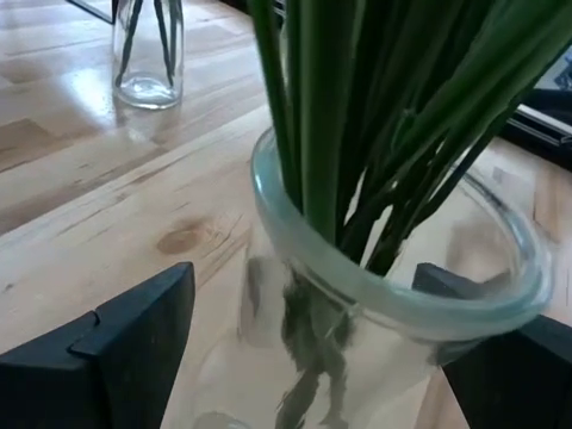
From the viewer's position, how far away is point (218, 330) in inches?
7.49

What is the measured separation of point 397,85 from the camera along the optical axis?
0.206 ft

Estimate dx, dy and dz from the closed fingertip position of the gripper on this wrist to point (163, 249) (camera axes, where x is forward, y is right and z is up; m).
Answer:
(0.108, -0.077, 0.000)

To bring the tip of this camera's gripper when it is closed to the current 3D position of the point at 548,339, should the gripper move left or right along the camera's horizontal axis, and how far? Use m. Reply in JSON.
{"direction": "right", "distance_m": 0.038}

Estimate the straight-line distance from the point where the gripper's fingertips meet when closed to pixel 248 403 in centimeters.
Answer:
9.0

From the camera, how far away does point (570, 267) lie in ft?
1.04

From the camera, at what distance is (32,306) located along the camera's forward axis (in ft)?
0.57

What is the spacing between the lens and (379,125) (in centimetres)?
6.8

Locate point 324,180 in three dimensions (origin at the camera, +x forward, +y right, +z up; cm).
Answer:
(7.0, 0.7, 0.6)

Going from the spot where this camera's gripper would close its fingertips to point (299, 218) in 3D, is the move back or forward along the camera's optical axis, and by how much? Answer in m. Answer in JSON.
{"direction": "back", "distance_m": 0.033}

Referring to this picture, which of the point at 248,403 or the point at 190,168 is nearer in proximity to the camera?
the point at 248,403

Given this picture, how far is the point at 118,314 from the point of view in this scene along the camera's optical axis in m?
0.07

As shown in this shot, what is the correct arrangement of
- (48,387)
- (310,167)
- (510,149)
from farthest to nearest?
(510,149) > (310,167) > (48,387)

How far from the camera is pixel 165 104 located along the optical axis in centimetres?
32.6

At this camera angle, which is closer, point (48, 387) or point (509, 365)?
point (48, 387)

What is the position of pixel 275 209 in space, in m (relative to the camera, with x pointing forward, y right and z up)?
(0.077, -0.002, 0.001)

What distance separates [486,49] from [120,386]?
3.15 inches

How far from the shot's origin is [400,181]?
75 mm

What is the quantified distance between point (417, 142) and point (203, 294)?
0.525ft

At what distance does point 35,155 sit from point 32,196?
40 mm

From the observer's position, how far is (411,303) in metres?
0.07

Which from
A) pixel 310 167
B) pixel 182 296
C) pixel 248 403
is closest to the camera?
pixel 310 167

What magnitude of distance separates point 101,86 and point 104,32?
12.0 centimetres

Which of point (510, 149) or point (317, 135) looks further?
point (510, 149)

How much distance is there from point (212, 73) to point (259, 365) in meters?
0.32

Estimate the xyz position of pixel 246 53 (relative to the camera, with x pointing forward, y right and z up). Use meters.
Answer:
(0.469, -0.049, 0.196)

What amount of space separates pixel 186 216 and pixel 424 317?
0.627ft
